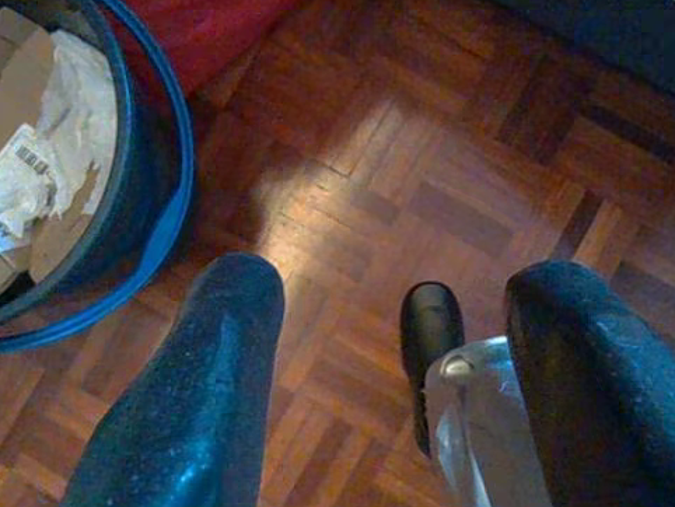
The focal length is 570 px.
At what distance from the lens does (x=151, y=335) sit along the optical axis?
64.2 cm

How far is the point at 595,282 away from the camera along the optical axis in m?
0.087

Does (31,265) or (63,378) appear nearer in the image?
(31,265)

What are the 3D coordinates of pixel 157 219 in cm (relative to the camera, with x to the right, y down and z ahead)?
(-15.3, -2.9, 48.2)

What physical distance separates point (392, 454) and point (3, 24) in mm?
559

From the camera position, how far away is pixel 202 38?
0.574 meters

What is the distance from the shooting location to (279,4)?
622 millimetres

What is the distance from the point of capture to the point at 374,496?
2.067 feet

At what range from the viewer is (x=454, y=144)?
0.650 meters

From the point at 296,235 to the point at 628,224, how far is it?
1.246ft

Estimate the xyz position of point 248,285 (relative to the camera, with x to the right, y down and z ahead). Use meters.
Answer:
(-0.014, 0.005, 0.088)

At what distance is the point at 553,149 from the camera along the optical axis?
2.107ft

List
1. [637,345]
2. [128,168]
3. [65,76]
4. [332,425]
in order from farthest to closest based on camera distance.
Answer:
[332,425] > [65,76] > [128,168] > [637,345]

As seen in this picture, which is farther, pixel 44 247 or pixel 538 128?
pixel 538 128

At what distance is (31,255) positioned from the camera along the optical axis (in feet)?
1.630

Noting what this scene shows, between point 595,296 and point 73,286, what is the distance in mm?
401

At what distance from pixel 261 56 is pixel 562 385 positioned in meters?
0.646

